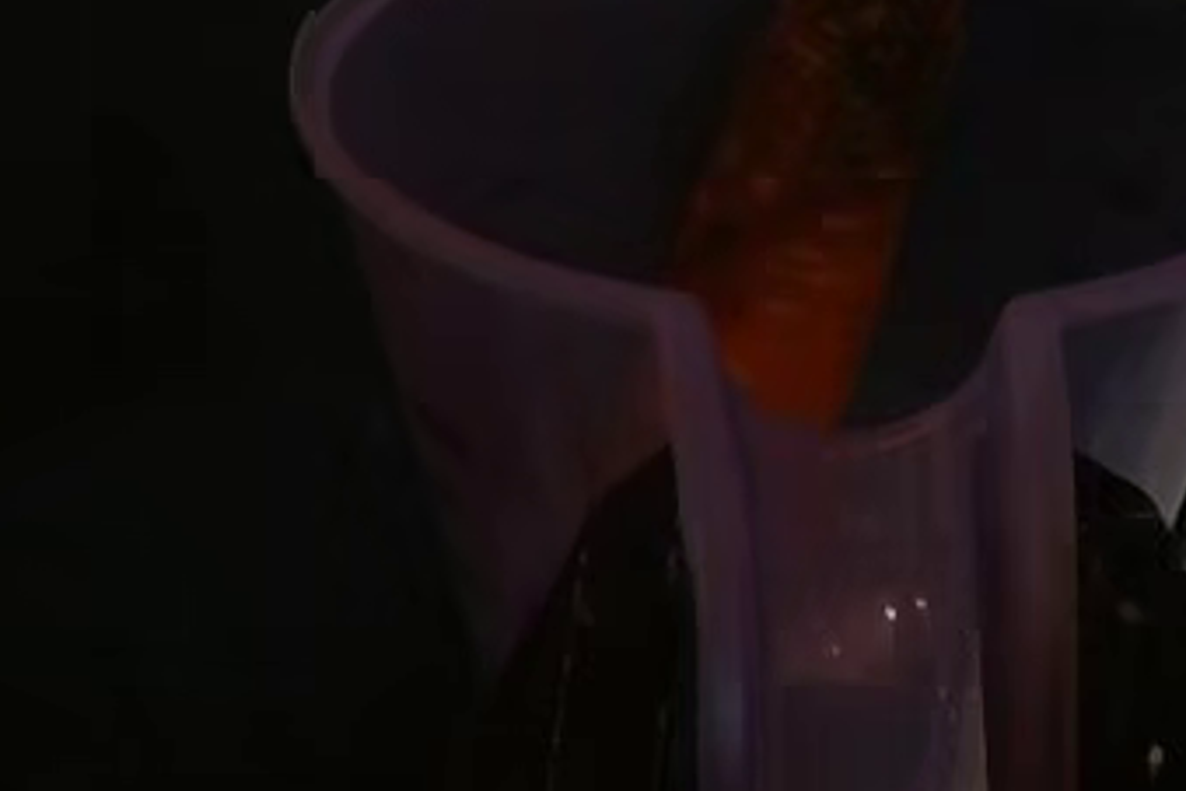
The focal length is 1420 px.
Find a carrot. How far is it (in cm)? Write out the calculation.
Location: (788, 232)
Endpoints: (774, 14), (949, 65)
Size in the image = √((949 − 774)² + (65 − 14)²) = 182 px
Real size ≈ 2.2 cm
Distance from the camera = focal length × real size / size in the image = 1420 × 2.2 / 182 = 17.2 cm
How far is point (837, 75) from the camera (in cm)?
16.4
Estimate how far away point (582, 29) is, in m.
0.178
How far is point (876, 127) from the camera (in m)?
0.165
